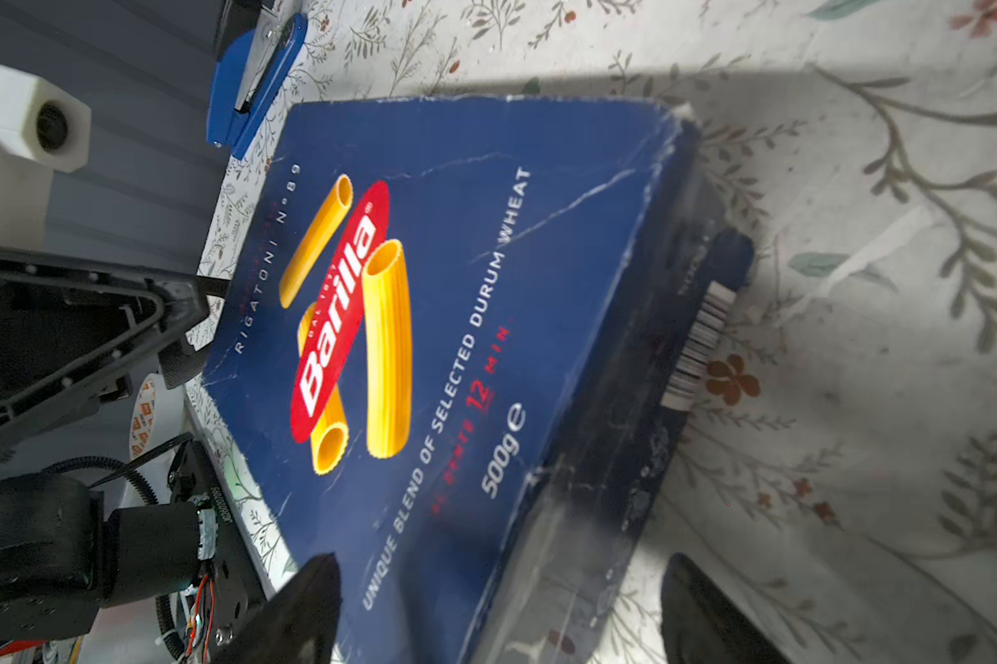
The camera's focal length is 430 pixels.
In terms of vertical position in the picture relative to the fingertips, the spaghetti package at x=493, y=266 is further up.
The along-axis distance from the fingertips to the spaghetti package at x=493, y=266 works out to 3.2 cm.
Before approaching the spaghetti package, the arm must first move 0.0 cm left and 5.6 cm up.
